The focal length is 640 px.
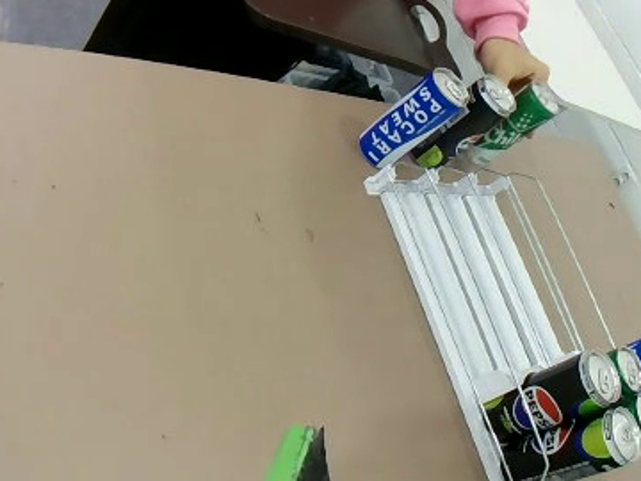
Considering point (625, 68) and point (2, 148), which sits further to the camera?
point (625, 68)

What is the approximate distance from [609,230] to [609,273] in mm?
111

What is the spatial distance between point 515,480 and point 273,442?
266mm

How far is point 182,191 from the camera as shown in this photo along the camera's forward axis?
0.563 metres

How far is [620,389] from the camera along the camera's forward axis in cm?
54.2

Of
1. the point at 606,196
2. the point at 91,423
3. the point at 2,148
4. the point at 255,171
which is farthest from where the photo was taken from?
the point at 606,196

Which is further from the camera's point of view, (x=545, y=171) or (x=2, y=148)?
(x=545, y=171)

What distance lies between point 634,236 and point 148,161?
935 mm

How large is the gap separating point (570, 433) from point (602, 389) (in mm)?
53

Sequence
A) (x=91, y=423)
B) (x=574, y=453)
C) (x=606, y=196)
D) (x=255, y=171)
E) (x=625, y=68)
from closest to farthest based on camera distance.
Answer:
(x=91, y=423) → (x=574, y=453) → (x=255, y=171) → (x=606, y=196) → (x=625, y=68)

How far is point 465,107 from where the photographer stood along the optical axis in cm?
66.5

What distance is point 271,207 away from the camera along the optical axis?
61.6cm

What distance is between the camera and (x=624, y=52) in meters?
2.003

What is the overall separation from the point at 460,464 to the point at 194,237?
333 millimetres

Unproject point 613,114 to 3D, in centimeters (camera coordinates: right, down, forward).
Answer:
(66.7, -29.6, 135.4)

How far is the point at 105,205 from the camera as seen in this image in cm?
51.1

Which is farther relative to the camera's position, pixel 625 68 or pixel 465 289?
pixel 625 68

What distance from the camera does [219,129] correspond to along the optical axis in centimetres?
62.6

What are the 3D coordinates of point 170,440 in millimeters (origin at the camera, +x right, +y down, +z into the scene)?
(-113, 144, 448)

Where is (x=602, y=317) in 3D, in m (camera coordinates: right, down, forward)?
(0.418, 0.116, 0.888)

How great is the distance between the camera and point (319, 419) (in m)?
0.532

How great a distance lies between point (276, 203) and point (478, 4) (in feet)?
1.407

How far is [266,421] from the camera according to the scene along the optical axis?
50.2 centimetres
